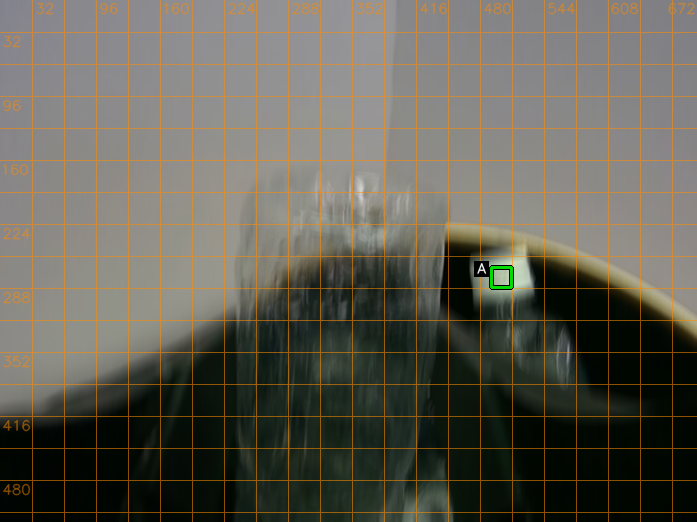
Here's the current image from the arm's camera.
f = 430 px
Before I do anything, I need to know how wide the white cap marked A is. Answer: About 29 millimeters
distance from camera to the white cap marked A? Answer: About 216 millimeters
